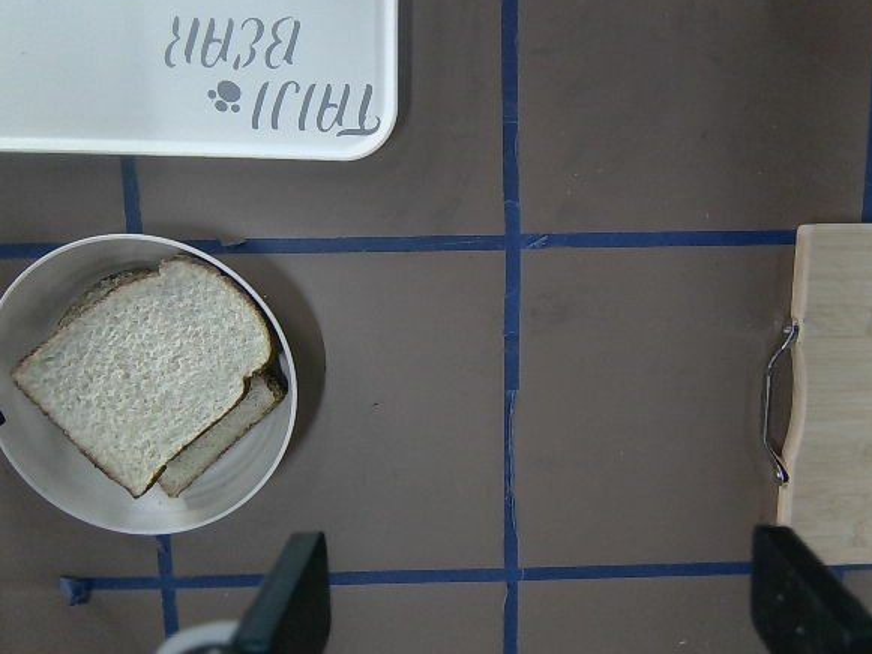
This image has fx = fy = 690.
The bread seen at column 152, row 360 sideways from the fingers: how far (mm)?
Left: 218 millimeters.
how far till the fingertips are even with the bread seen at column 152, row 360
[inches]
10.7 inches.
